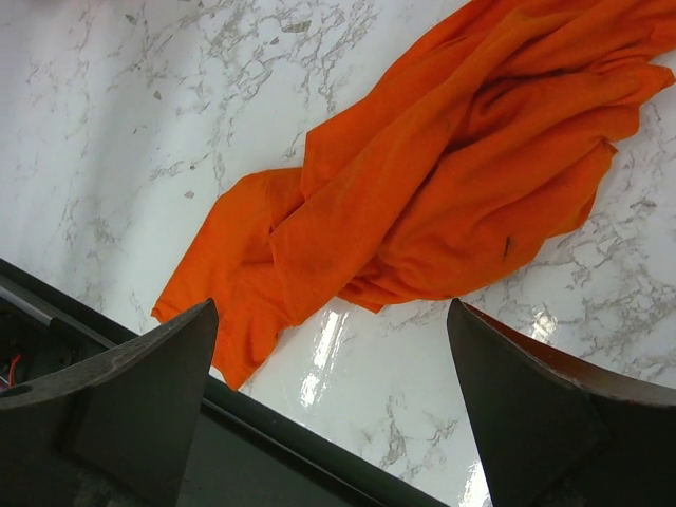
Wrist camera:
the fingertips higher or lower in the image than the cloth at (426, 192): lower
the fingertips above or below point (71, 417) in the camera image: above
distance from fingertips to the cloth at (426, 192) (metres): 0.11
